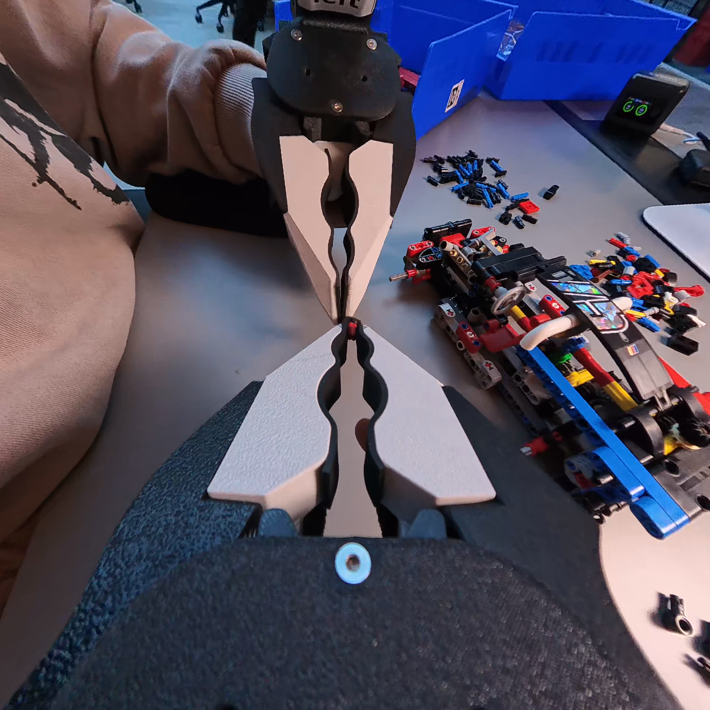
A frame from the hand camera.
**Question:** Estimate the camera's range to the surface at x=119, y=258. Reply in plain English.
**Answer:** I'd say 22.5 cm.

**Question:** Judging from the image, how far is the surface at x=318, y=353 from the surface at x=282, y=22? Reply in plain English.
**Answer:** About 183.5 cm.

**Question:** depth from camera for the surface at x=282, y=22
Reply in plain English.
**Answer:** 125.7 cm or so.

**Question:** What distance separates the surface at x=76, y=466 from the camera? Reply in plain English.
**Answer:** Close to 16.8 cm.

**Question:** Estimate the true distance between the surface at x=161, y=429 and the surface at x=337, y=192. Reply in plain English.
**Answer:** I get 19.2 cm.

**Question:** quick check: the surface at x=544, y=358 or the surface at x=318, y=353 closer to cam? Reply in plain English.
**Answer:** the surface at x=318, y=353

